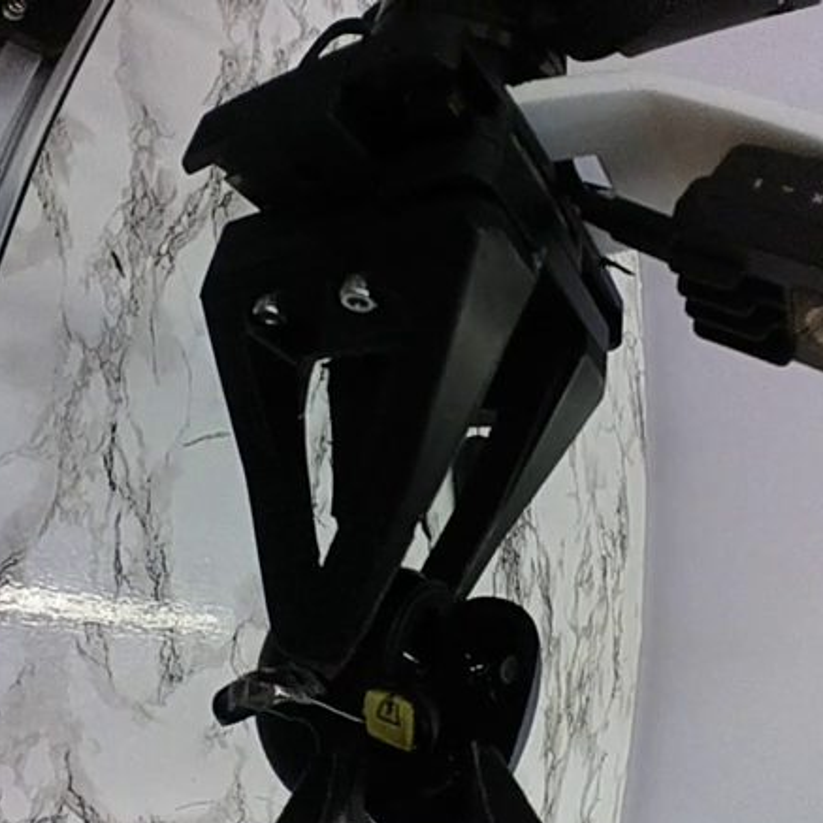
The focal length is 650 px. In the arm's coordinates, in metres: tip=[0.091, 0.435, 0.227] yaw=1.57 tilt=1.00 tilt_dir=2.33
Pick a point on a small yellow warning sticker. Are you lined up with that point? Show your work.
Small yellow warning sticker: at (388, 712)
Going straight down, the gripper lands at: (407, 776)
Error right in the image ≈ -0.001 m
Error up in the image ≈ 0.011 m
Image right, in the arm's axes = (cos(yaw), sin(yaw)) = (cos(1.57), sin(1.57)) = (0.001, 1.000)
Image up, in the arm's axes = (-sin(yaw), cos(yaw)) = (-1.000, 0.001)
Move = error right · image right + error up · image up = -0.001 · (0.001, 1.000) + 0.011 · (-1.000, 0.001) = (-0.011, -0.001) m
New position = tip + move = (0.091, 0.435) + (-0.011, -0.001) = (0.080, 0.434) m
Distance to move = √((-0.011)² + (-0.001)²) = 0.011 m
Lined up (within 0.02 m)? 0.011 < 0.02, so yes
